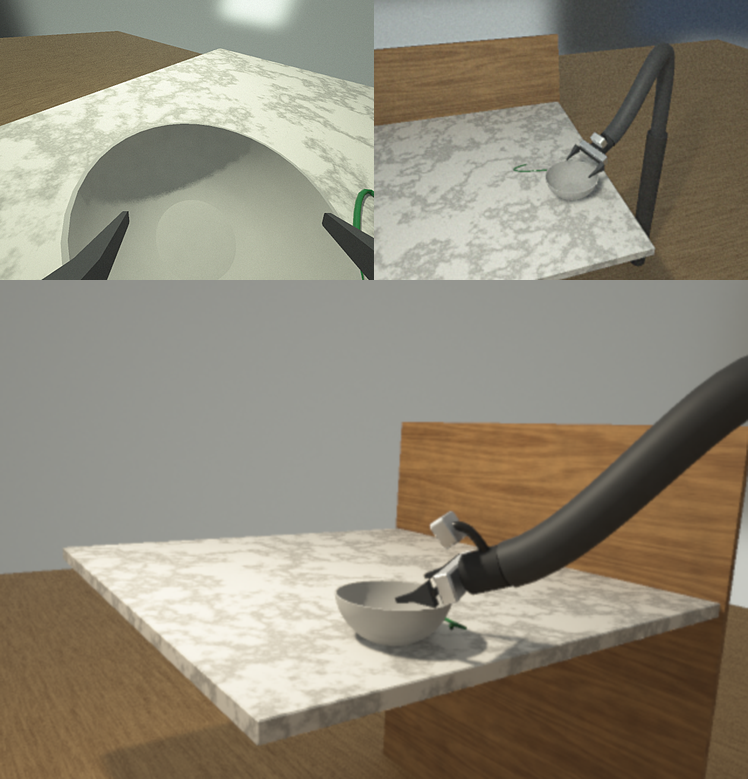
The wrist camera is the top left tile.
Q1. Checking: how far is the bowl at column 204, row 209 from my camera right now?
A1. 18.8 centimeters

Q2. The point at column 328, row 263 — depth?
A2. 11.7 centimeters

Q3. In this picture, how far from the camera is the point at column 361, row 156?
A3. 31.8 centimeters

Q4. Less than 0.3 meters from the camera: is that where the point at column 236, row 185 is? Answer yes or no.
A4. Yes

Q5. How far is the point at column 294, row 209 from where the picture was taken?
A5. 15.7 centimeters

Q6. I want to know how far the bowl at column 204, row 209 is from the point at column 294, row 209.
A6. 8.1 centimeters

